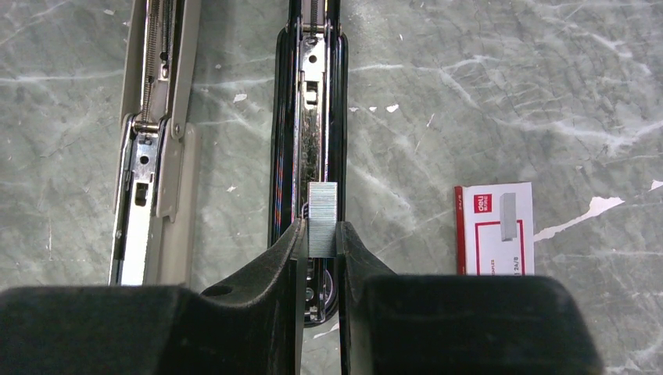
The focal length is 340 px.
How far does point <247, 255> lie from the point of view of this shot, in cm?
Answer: Depth: 18.3 centimeters.
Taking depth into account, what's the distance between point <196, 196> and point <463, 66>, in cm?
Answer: About 16.2 centimeters.
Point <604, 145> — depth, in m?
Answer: It's 0.196 meters away.
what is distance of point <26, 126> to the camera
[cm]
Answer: About 17.3 centimeters.
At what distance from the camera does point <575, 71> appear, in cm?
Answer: 19.4 centimeters from the camera.
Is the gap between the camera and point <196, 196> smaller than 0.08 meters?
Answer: No
